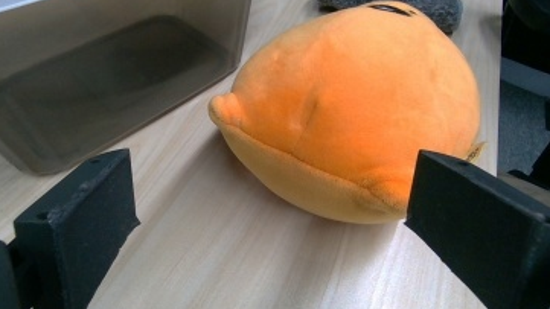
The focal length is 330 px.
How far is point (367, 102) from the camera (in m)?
0.142
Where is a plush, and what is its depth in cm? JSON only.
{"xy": [361, 98], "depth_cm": 14.3}
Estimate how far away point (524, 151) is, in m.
1.104
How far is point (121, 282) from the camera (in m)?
0.178
